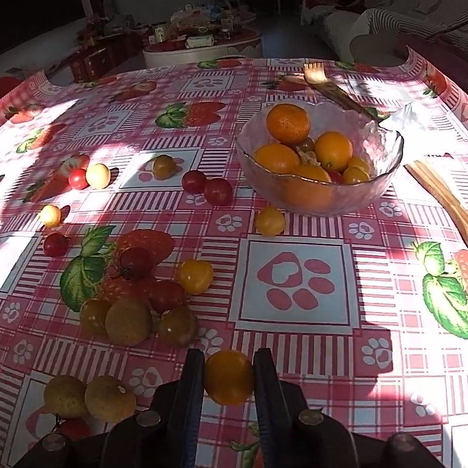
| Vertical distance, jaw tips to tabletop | 0.032 m |
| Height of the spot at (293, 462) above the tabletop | 0.076 m |
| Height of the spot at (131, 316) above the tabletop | 0.021 m |
